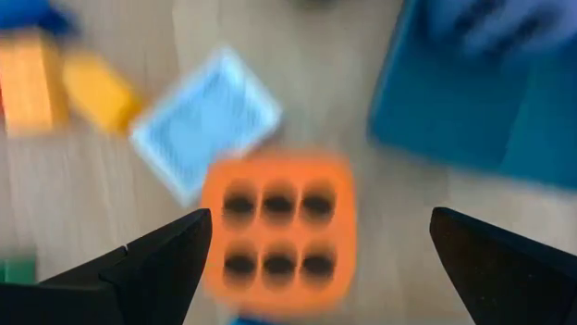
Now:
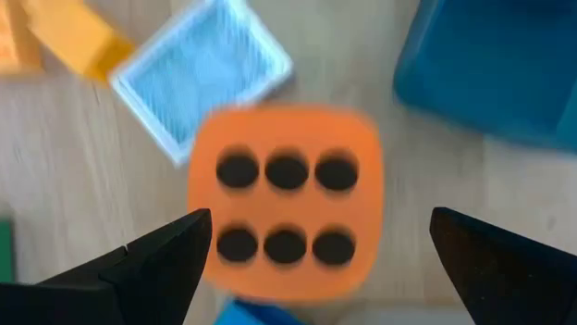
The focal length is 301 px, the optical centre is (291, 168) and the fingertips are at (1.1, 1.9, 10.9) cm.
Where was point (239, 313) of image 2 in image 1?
out of view
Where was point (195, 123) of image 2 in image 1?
[201, 167]
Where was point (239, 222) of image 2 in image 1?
[240, 251]
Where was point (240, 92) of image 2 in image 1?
[239, 139]
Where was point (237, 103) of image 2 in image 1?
[236, 149]
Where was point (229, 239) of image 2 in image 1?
[233, 264]
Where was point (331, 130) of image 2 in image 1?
[312, 171]
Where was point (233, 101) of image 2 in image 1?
[233, 147]
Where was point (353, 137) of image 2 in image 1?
[330, 176]
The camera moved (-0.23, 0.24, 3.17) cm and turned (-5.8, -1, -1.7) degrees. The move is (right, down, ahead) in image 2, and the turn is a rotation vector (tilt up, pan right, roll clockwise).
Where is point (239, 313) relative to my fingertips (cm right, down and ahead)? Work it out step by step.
Match in image 1: out of view, so can't triangulate
Depth ≈ 17.0 cm
Right of the camera = (x - centre x) * depth / focal length = (239 - 291) * 17.0 / 301 = -2.9 cm
Down from the camera = (y - centre y) * depth / focal length = (313 - 168) * 17.0 / 301 = 8.2 cm
From the fingertips = (right, down, depth) - fingertips = (-2.9, 8.2, 17.0) - (1.1, 1.9, 10.9) = (-4.0, 6.3, 6.1) cm
Between the fingers? no
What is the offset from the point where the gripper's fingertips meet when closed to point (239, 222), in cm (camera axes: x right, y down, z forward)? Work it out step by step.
Match in image 1: (240, 251)
Lens distortion: small
Without the rotation = (240, 251) rotated by (5.8, 1, 1.7) degrees = (245, 217)
Disparity in x = 245 - 239 = 6 px, too small to triangulate
Depth ≈ 11.6 cm
Right of the camera = (x - centre x) * depth / focal length = (239 - 291) * 11.6 / 301 = -2.0 cm
Down from the camera = (y - centre y) * depth / focal length = (222 - 168) * 11.6 / 301 = 2.1 cm
From the fingertips = (right, down, depth) - fingertips = (-2.0, 2.1, 11.6) - (1.1, 1.9, 10.9) = (-3.1, 0.2, 0.7) cm
Between the fingers? maybe
